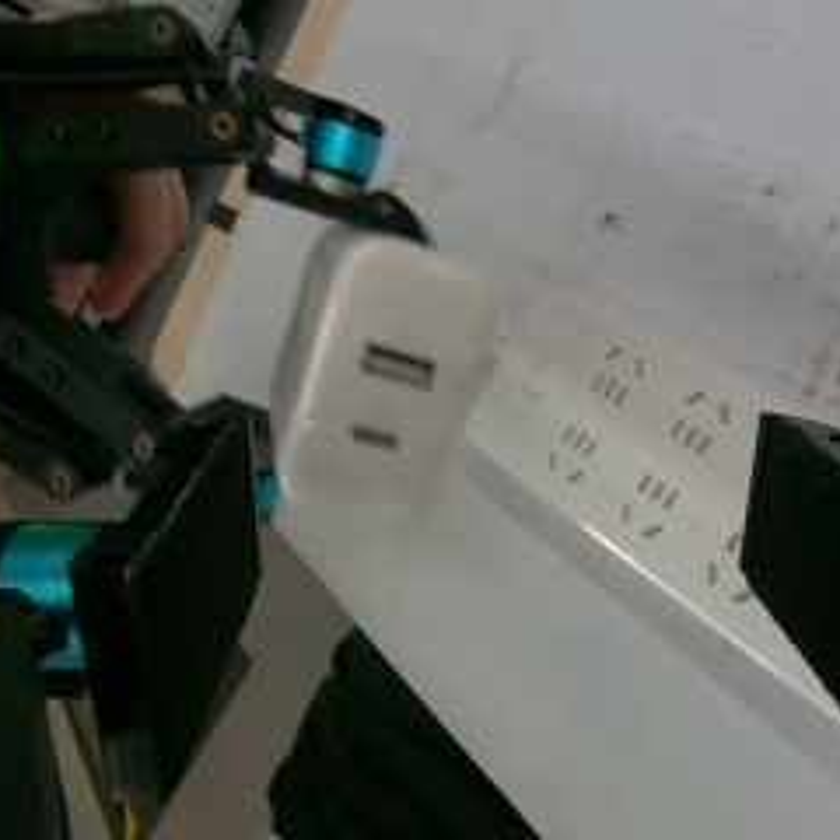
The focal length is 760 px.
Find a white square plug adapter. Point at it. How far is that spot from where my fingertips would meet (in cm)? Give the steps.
Where the fingertips would meet: pixel (482, 477), depth ≈ 11.2 cm
White square plug adapter: pixel (344, 446), depth ≈ 17.9 cm
Forward = object depth - fingertip depth = 17.9 - 11.2 = 6.7 cm
Right of the fingertips ≈ -2.7 cm
Down from the fingertips ≈ -0.2 cm
Straight-line distance = √(forward² + right² + down²) = √(6.7² + (-2.7)² + (-0.2)²) = 7.2 cm
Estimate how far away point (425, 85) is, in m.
0.480
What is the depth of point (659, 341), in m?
0.313
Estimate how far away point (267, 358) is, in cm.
52.9
